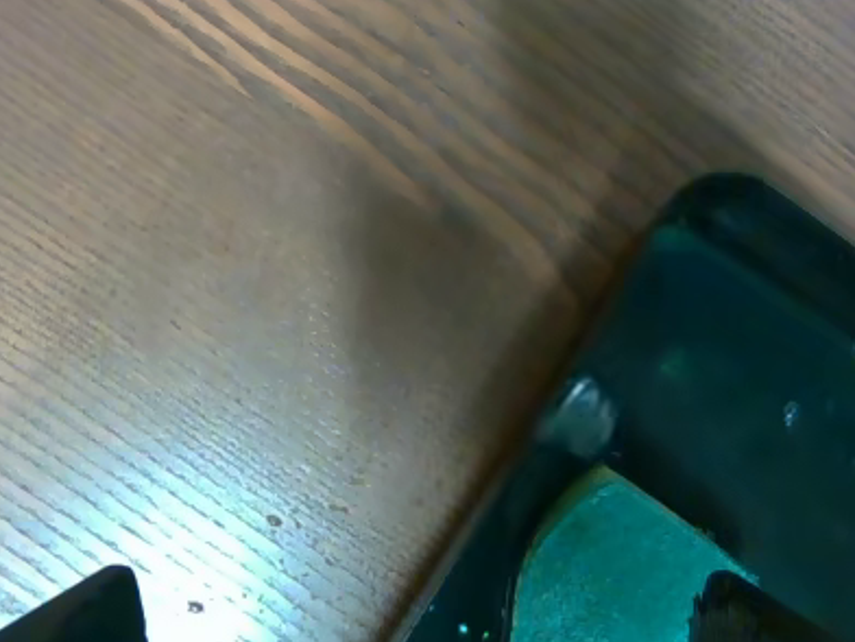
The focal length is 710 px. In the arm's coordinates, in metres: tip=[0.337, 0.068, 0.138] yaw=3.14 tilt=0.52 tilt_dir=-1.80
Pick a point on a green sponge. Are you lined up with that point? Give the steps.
Green sponge: at (611, 597)
Where the gripper would land: (359, 474)
Offset right in the image ≈ 0.078 m
Offset up in the image ≈ -0.036 m
Image right, in the arm's axes = (cos(yaw), sin(yaw)) = (cos(3.14), sin(3.14)) = (-1.000, 0.002)
Image up, in the arm's axes = (-sin(yaw), cos(yaw)) = (-0.002, -1.000)
Move = offset right · image right + offset up · image up = 0.078 · (-1.000, 0.002) + (-0.036) · (-0.002, -1.000) = (-0.078, 0.036) m
New position = tip + move = (0.337, 0.068) + (-0.078, 0.036) = (0.259, 0.104) m
Distance to move = √((-0.078)² + 0.036²) = 0.086 m
Lined up (within 0.02 m)? 0.086 ≥ 0.02, so no
